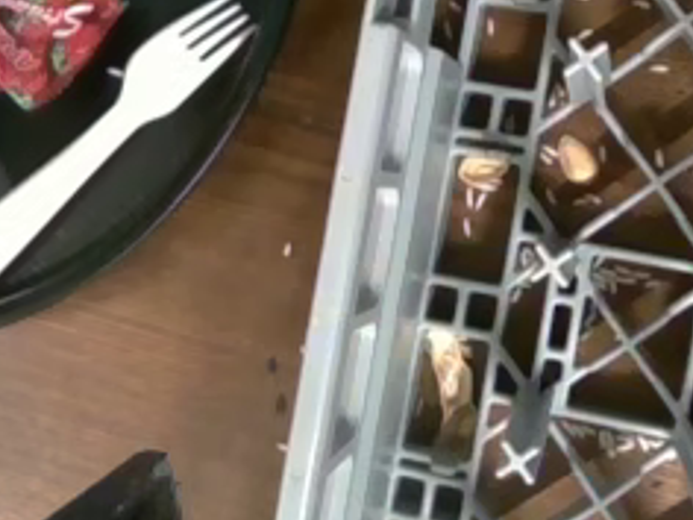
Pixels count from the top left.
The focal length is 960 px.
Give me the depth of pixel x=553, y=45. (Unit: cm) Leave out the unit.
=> 31.5
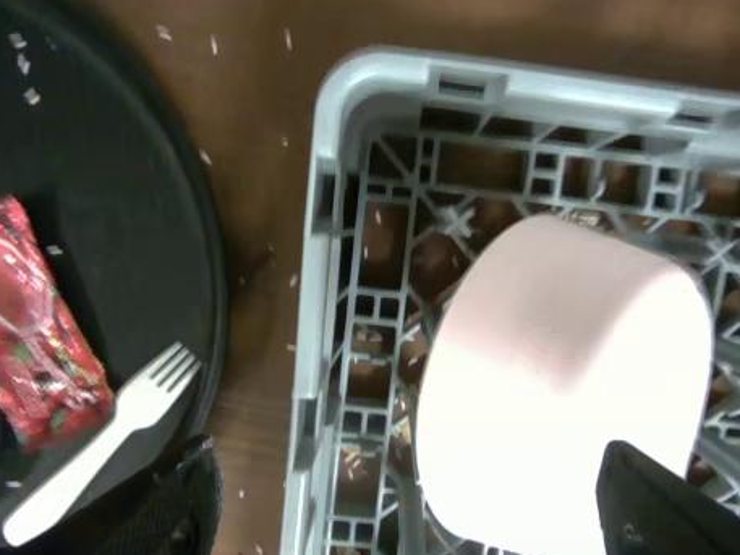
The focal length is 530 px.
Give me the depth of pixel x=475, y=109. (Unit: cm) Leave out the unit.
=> 22.3
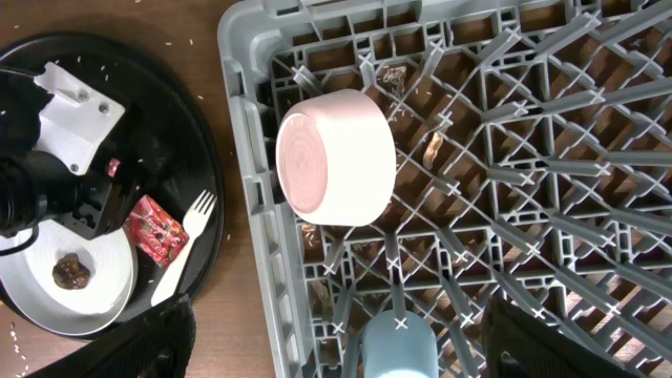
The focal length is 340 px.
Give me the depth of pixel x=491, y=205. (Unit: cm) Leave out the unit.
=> 33.3
